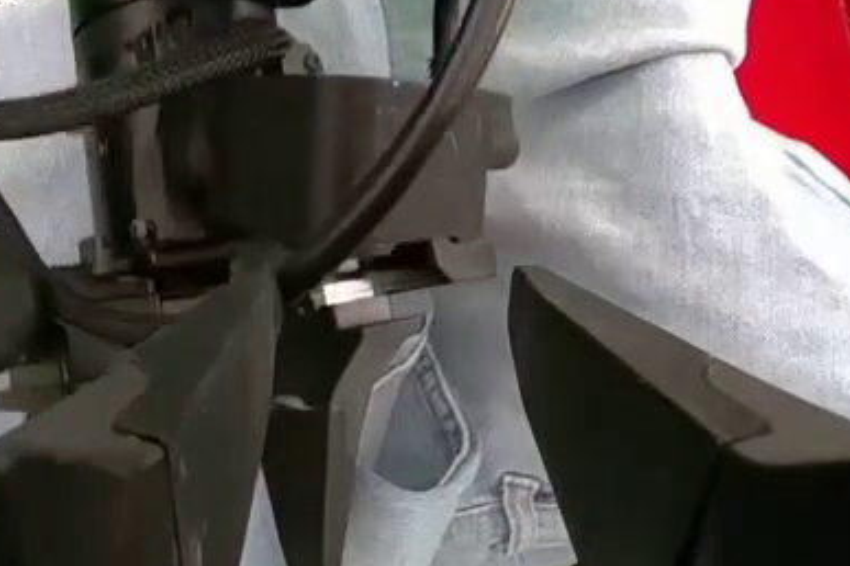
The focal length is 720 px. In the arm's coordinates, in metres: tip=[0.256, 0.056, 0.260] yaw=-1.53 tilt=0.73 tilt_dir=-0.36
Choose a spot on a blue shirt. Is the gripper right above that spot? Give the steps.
Blue shirt: pixel (673, 194)
Going straight down, the gripper lands at: (164, 385)
Gap right in the image ≈ 0.146 m
Gap up in the image ≈ 0.059 m
Image right, in the arm's axes = (cos(yaw), sin(yaw)) = (cos(-1.53), sin(-1.53)) = (0.041, -0.999)
Image up, in the arm's axes = (-sin(yaw), cos(yaw)) = (0.999, 0.041)
Move = gap right × image right + gap up × image up = 0.146 × (0.041, -0.999) + 0.059 × (0.999, 0.041) = (0.065, -0.143) m
Target = tip + move = (0.256, 0.056) + (0.065, -0.143) = (0.321, -0.087) m
Distance to move = √(0.065² + (-0.143)²) = 0.157 m
Lined up (within 0.02 m)? 0.157 ≥ 0.02, so no
